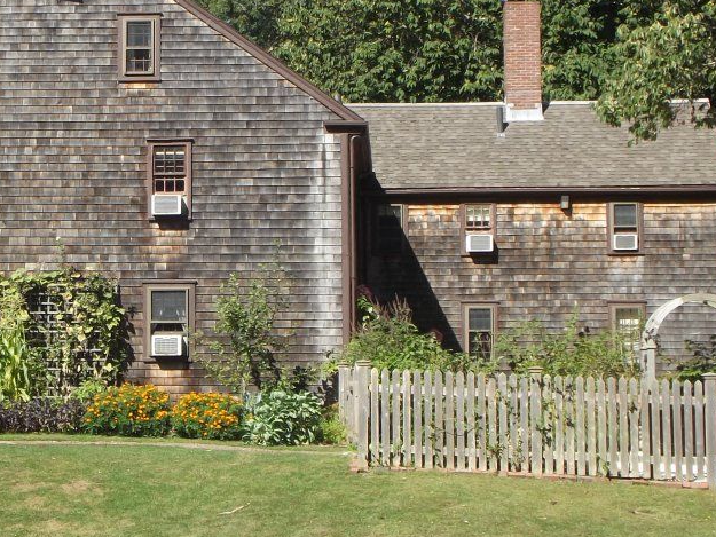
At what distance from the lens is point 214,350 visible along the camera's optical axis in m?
26.4

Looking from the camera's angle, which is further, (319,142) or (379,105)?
(379,105)

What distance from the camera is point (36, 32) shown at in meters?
27.0

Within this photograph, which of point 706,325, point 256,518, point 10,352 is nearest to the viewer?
point 256,518

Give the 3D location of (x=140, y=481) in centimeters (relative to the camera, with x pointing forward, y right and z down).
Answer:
(1846, -274, 267)

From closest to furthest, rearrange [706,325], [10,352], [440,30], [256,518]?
[256,518] < [10,352] < [706,325] < [440,30]

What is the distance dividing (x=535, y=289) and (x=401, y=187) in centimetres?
367

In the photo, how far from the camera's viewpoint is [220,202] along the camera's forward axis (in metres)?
26.8

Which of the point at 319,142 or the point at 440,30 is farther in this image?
the point at 440,30

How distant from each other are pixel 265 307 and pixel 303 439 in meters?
4.19

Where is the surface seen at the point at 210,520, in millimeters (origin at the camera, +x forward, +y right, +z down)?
(16726, -1681, 2858)

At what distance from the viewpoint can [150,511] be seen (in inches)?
674

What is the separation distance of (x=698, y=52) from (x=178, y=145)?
32.5 feet

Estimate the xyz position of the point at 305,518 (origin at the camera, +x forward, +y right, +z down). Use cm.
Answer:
(1672, -60, 283)

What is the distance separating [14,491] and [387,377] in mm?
5101

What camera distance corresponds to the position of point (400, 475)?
18.9 meters

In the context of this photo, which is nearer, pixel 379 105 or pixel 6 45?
pixel 6 45

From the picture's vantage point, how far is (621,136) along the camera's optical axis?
33.8 m

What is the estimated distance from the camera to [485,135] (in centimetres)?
3399

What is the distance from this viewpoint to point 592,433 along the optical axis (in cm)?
1904

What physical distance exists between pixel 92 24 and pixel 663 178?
12930 mm

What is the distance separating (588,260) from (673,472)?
531 inches

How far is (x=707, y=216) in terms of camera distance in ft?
105
